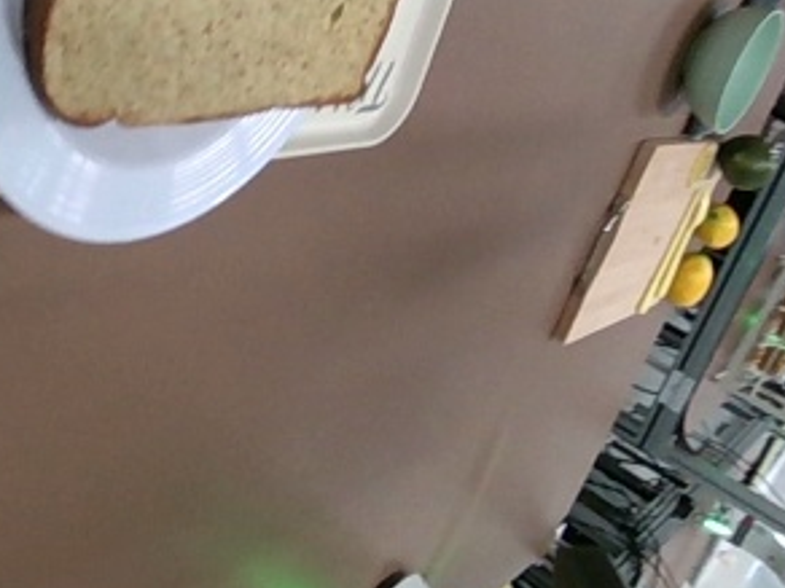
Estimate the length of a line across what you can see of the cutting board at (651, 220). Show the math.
Actual size: about 23.9 cm
Edges: (598, 328), (692, 141)
Apparent size = sqrt((692 - 598)^2 + (328 - 141)^2) = 209 px
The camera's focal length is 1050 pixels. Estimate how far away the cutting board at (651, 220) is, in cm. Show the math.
Depth = focal length * actual size / apparent size = 1050 * 23.9 / 209 = 120.1 cm
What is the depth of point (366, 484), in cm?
88.7
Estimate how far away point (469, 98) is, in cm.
70.2
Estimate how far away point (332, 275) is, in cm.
66.4
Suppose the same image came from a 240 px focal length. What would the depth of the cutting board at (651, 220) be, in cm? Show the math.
Depth = focal length * actual size / apparent size = 240 * 23.9 / 209 = 27.4 cm
